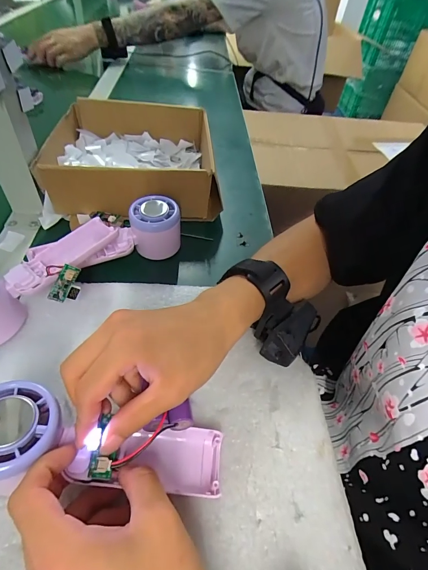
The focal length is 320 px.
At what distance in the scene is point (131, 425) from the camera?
0.204 meters

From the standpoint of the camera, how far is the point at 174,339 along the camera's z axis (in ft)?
0.678

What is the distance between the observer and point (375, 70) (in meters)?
2.280

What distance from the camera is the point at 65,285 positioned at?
289mm

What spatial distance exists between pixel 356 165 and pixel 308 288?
0.665m

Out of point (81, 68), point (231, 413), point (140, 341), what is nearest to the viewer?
point (140, 341)

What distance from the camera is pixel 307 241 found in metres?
0.329

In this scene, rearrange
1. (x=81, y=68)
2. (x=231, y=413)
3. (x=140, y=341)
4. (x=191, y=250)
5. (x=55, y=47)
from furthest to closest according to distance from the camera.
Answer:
(x=81, y=68), (x=55, y=47), (x=191, y=250), (x=231, y=413), (x=140, y=341)

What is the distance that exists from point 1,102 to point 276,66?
3.351 feet

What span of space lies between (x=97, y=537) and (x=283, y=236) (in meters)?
0.299

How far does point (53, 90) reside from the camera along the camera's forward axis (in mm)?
839

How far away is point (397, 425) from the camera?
206mm

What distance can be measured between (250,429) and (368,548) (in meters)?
0.102

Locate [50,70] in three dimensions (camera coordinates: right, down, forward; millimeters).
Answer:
(-406, -533, 784)

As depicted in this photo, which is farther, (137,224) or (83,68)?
(83,68)

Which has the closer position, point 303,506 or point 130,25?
point 303,506

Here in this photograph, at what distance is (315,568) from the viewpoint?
0.199 m

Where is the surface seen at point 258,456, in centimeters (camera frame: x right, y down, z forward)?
(3.4, 13.0, 23.9)

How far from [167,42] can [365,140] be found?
2.003 feet

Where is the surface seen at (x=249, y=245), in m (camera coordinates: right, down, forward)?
(0.046, -0.051, 0.408)

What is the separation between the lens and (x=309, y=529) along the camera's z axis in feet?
0.695

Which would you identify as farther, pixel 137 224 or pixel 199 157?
pixel 199 157

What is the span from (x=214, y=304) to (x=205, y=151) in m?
0.372
